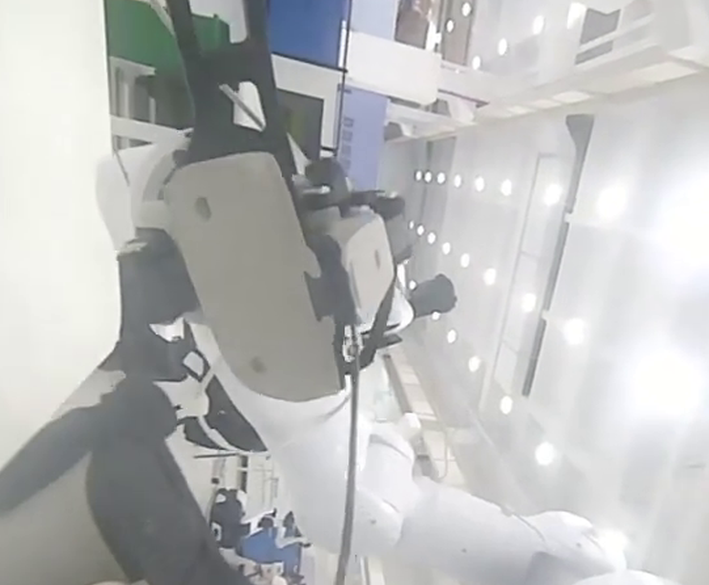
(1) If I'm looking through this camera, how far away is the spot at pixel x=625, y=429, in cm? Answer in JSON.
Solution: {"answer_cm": 392.4}
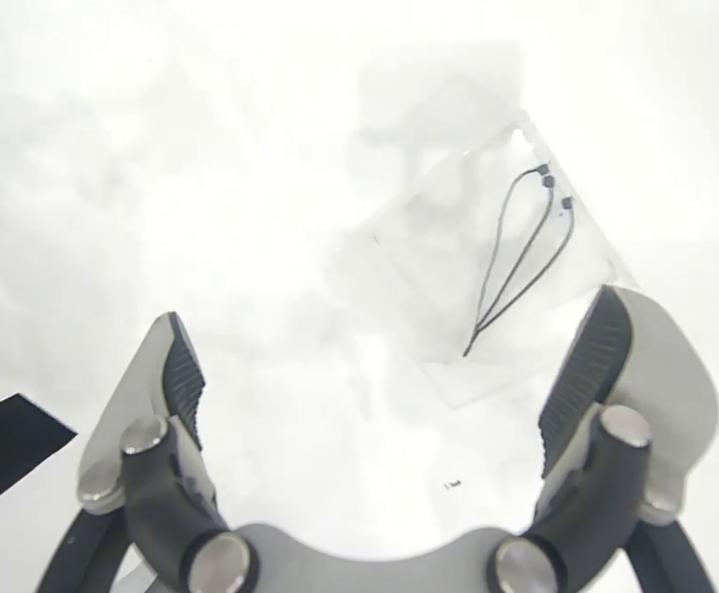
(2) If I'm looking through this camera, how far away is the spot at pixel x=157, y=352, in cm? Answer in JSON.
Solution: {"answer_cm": 10.3}
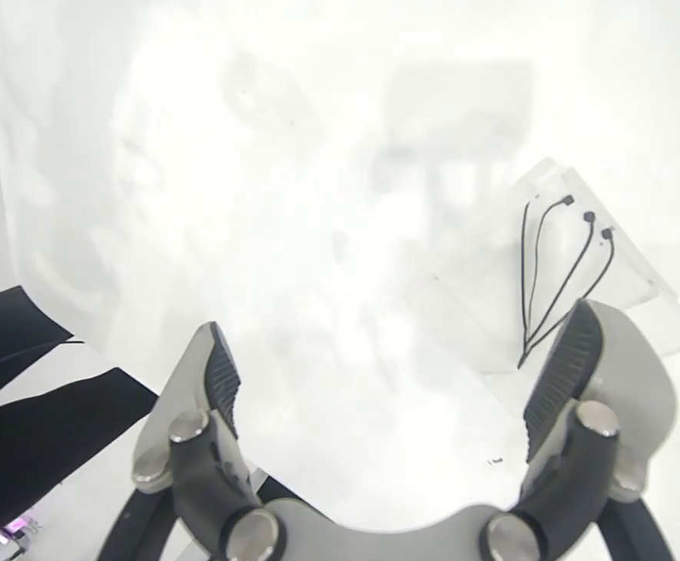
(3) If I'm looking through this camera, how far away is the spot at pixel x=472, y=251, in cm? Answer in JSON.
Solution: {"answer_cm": 18.5}
